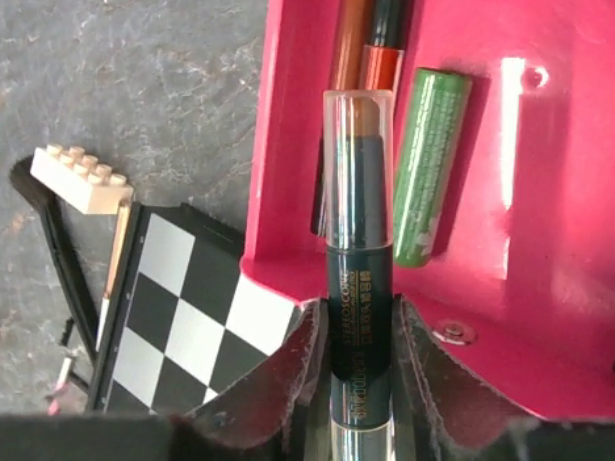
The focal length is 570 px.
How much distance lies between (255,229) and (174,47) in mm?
193

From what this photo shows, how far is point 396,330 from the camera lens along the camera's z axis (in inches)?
4.66

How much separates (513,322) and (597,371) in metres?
0.032

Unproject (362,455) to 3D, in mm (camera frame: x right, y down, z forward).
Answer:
(13, 54, 134)

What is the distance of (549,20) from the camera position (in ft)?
0.558

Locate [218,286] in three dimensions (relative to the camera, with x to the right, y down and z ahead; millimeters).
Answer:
(-44, 29, 298)

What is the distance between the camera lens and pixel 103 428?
3.5cm

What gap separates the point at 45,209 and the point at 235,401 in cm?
39.1

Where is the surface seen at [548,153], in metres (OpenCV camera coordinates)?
(0.079, -0.025, 0.180)

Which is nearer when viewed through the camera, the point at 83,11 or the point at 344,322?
the point at 344,322

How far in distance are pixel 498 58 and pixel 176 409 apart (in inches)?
9.71

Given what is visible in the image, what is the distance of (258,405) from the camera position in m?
0.081

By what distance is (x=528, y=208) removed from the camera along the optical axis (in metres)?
0.188

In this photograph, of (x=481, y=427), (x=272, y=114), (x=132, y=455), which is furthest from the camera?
(x=272, y=114)

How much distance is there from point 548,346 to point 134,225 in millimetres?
236

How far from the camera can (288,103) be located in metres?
0.210

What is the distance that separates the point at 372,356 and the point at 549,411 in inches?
2.89

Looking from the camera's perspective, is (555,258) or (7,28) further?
(7,28)

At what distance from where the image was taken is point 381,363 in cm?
13.2

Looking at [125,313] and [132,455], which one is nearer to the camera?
[132,455]

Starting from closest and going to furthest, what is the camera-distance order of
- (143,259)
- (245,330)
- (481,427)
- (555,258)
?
(481,427), (555,258), (245,330), (143,259)

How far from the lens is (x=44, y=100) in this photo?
0.446 meters

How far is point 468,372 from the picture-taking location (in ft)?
0.304
